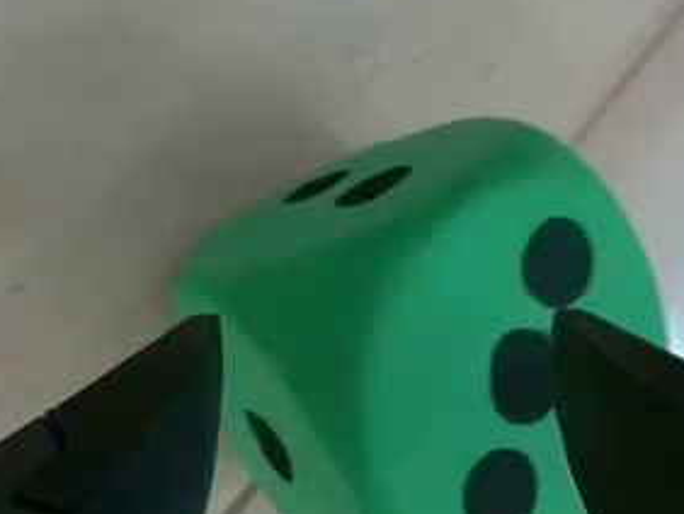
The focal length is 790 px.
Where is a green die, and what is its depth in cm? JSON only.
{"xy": [406, 386], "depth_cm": 13.0}
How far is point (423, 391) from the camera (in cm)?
13.2
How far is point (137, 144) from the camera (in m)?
0.190
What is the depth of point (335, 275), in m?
0.136
